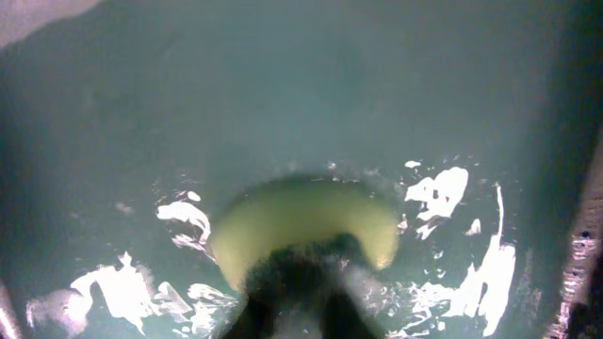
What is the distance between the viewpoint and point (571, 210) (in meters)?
0.09

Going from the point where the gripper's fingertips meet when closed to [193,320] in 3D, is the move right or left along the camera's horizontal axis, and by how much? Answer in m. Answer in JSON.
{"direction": "left", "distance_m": 0.037}

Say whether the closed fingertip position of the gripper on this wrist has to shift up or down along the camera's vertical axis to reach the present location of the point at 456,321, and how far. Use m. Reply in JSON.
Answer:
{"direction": "down", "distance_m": 0.019}

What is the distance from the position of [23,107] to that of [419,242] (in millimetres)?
119

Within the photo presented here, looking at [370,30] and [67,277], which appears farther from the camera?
[67,277]

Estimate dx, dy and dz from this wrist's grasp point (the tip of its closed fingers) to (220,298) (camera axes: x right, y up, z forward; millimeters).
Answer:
(-26, -9, 6)

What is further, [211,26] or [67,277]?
[67,277]

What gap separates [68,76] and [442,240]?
4.54 inches

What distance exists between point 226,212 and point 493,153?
0.08m

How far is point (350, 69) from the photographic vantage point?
0.08 meters

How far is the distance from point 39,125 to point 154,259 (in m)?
0.05

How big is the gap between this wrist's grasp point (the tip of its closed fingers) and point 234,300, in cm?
2.5

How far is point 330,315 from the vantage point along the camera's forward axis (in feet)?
0.22

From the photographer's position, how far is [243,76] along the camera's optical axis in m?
0.08

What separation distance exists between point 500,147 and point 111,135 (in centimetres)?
10.8

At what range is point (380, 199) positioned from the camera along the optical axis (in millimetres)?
90

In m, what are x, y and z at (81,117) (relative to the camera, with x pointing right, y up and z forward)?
(-0.060, 0.014, 0.082)

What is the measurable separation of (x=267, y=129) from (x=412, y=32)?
0.04 metres

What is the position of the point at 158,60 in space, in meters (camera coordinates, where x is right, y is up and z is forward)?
(-0.037, 0.028, 0.078)

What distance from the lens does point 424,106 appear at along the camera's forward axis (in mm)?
81

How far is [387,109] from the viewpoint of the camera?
0.08 m

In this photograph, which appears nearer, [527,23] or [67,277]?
[527,23]

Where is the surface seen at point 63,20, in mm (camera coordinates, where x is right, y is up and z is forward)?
(-59, 37, 74)

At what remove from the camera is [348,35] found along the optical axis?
75mm

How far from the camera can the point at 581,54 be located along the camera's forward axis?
0.08m
